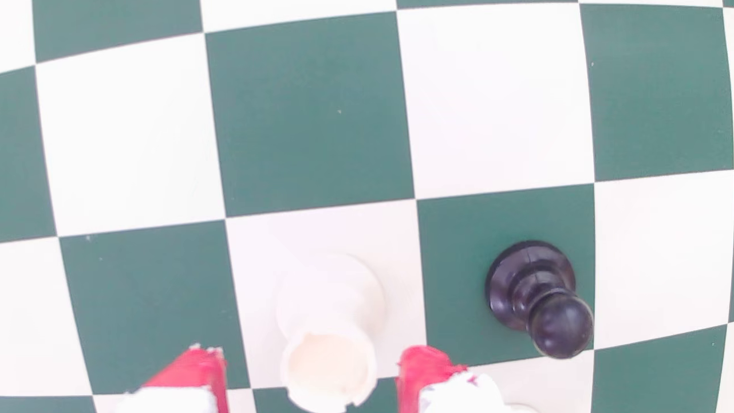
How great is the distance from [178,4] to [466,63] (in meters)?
0.058

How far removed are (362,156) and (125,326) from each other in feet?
0.202

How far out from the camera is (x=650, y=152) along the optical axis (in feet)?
0.453

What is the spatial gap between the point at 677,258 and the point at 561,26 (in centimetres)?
5.7

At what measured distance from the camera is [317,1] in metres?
0.131

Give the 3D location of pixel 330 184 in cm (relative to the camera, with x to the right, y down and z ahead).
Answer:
(-0.7, -0.4, 13.7)

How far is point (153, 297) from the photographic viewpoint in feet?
0.461

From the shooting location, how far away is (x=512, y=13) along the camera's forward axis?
0.132 metres

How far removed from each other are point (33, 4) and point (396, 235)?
9.1 centimetres

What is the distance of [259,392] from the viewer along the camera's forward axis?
0.145m

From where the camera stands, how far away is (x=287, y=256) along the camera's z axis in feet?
0.458

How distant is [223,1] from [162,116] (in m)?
0.026

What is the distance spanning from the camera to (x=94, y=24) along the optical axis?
0.426 feet

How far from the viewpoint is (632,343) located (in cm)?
14.6

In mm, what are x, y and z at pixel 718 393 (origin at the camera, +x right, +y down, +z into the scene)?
(89, 46, 150)

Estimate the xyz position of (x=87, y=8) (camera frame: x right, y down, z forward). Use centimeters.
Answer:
(-5.6, -4.1, 12.9)

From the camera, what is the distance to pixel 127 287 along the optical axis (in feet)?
0.459

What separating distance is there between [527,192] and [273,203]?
1.99 inches
